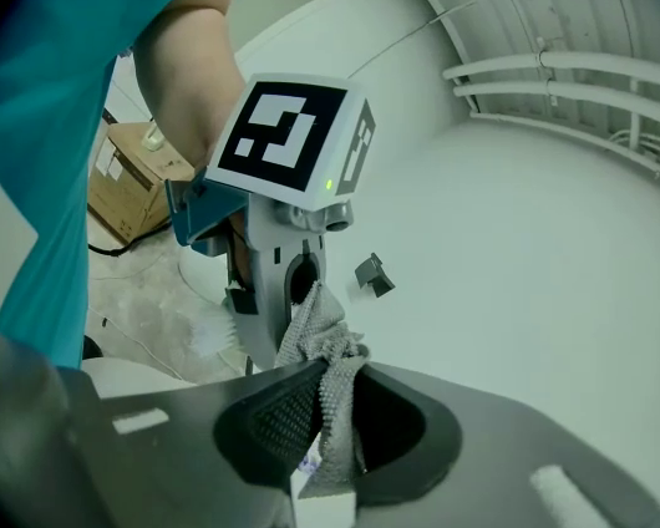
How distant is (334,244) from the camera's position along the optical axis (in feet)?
4.385

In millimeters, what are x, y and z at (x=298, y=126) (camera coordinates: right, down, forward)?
(-17, -69, 84)

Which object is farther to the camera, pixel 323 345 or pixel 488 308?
pixel 488 308

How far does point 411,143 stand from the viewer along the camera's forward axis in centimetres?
144.2

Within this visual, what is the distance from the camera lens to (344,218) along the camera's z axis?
139 mm

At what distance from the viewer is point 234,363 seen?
42.59 inches

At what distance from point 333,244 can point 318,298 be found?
1245 millimetres

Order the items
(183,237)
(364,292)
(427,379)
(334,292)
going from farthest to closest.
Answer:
1. (334,292)
2. (364,292)
3. (183,237)
4. (427,379)

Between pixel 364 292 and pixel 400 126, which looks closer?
pixel 364 292

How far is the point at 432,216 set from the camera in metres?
0.896

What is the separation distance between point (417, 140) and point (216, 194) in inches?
74.85

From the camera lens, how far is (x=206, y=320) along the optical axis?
12.9 cm

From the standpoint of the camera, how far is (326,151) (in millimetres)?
83

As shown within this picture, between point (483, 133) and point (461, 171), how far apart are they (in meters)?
0.547

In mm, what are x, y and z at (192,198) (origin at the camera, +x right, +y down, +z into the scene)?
(-97, -46, 115)

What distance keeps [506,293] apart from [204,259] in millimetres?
1387

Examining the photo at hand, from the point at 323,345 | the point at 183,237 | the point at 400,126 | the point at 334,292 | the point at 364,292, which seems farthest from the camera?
the point at 400,126

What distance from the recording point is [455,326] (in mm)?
536

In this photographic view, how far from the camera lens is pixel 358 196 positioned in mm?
1575

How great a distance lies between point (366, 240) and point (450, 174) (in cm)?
68.9

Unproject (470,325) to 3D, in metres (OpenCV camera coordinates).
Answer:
(0.455, 0.202, 0.504)

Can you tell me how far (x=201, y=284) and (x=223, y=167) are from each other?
4.100ft
